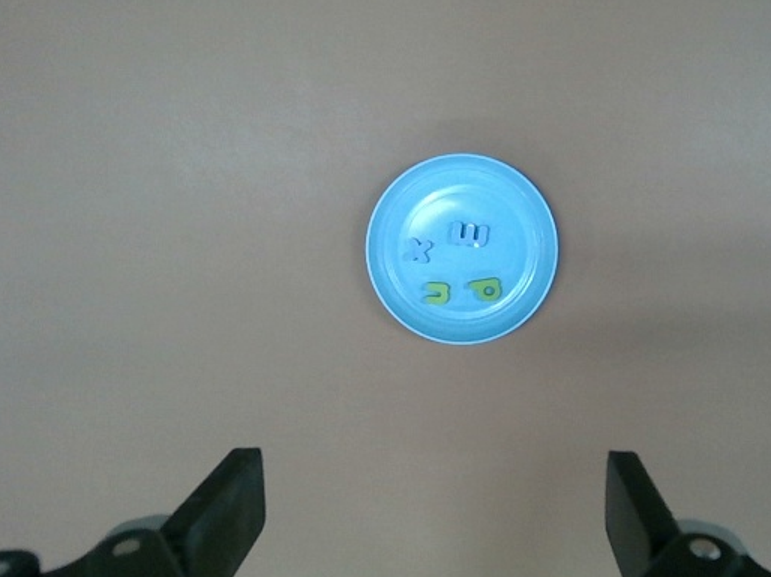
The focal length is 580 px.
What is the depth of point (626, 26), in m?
0.602
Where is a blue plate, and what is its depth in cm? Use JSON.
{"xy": [461, 236], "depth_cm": 62.0}
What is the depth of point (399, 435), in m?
0.654
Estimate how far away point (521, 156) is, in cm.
61.8
